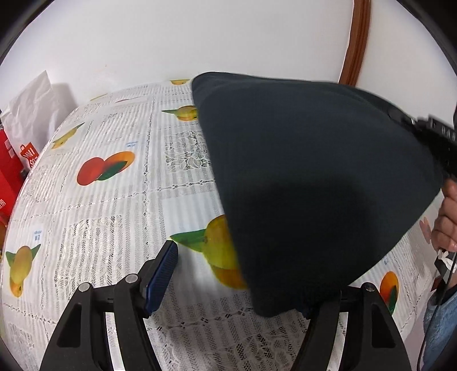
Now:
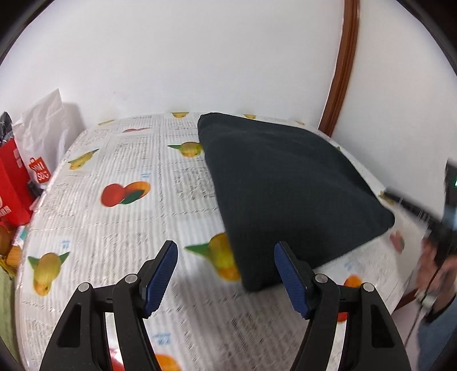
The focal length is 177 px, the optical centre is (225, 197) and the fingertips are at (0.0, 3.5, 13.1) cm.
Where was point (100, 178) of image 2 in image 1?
[81, 154]
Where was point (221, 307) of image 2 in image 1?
[218, 315]
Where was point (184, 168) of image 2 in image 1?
[178, 133]
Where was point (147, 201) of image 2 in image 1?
[128, 174]
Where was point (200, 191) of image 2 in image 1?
[197, 158]
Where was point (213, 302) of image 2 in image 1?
[208, 307]
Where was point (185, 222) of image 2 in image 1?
[174, 200]
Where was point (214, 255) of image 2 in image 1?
[212, 246]
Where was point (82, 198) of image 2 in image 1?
[59, 178]
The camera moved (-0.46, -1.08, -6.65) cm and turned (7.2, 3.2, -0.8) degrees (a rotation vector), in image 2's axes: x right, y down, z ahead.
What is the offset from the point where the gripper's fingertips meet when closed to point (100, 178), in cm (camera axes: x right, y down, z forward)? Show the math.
Same point in image 1: (81, 154)
Lens distortion: too large to triangulate
Depth by eye ≈ 25.2 cm
Right of the camera ≈ -22.0 cm
Down from the camera ≈ -3.4 cm
From the fingertips = (right, down, depth) - fingertips = (-22.0, -3.4, 25.2) - (0.0, 3.5, 13.1) = (-22.0, -6.9, 12.1) cm
Between the fingers? no
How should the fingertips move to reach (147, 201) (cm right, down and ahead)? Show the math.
Same point in image 1: (128, 174)
Lens distortion: too large to triangulate
Depth by eye ≈ 23.4 cm
Right of the camera ≈ -11.1 cm
Down from the camera ≈ 0.5 cm
From the fingertips = (right, down, depth) - fingertips = (-11.1, 0.5, 23.4) - (0.0, 3.5, 13.1) = (-11.1, -3.0, 10.3) cm
Between the fingers? no
